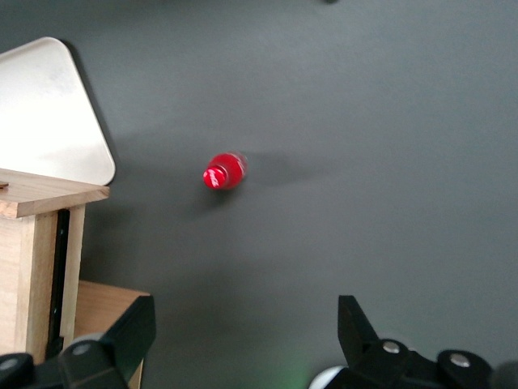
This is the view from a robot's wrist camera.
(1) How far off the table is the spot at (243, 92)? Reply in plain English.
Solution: It's 0.0 cm up.
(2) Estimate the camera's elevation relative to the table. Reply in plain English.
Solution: The camera is at 57.2 cm.
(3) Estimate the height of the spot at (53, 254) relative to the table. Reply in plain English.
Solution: It's 25.1 cm up.
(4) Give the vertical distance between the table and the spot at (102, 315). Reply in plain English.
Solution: It's 9.6 cm up.
